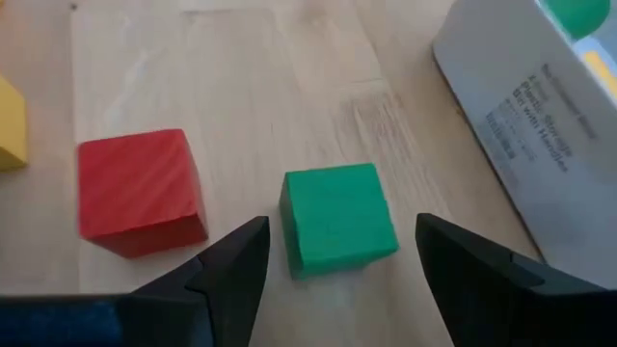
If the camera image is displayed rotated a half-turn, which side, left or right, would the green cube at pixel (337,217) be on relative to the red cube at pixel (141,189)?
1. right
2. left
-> 2.
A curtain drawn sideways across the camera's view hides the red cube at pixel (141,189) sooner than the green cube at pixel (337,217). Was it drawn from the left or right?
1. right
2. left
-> 2.
